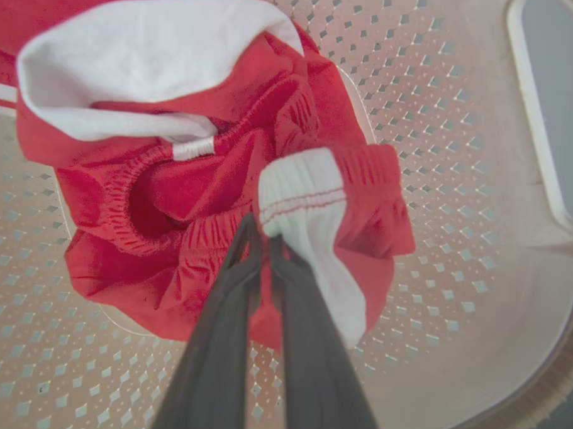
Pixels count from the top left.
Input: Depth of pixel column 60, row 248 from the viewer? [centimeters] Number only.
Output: 19.6
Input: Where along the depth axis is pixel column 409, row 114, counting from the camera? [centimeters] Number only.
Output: 22.1
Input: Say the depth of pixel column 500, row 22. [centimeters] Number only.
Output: 14.3
